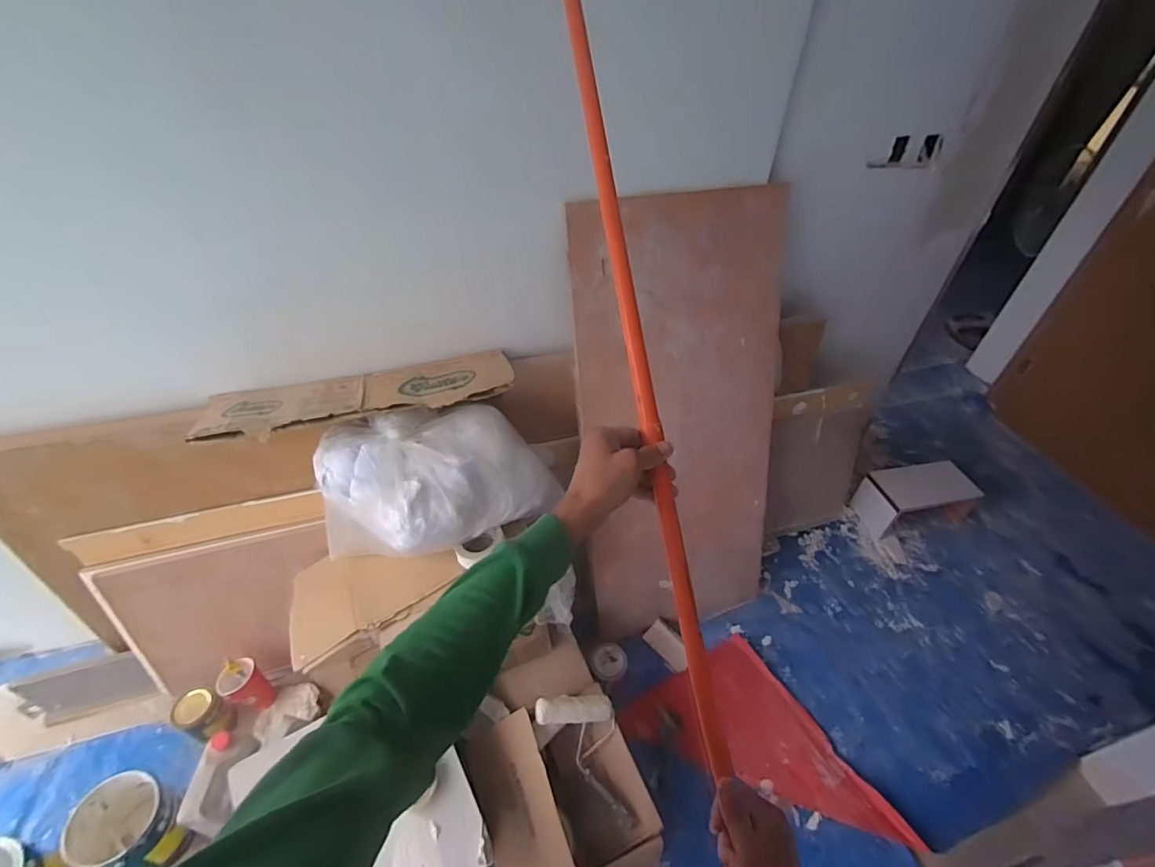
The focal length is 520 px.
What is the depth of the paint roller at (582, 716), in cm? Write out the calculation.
Opposite edges: (600, 693), (626, 832)
Physical size ≈ 32.1 cm
Apparent size = √((626 − 600)² + (832 − 693)²) = 141 px
Distance from the camera = focal length × physical size ÷ apparent size = 520 × 32.1 ÷ 141 = 118.4 cm
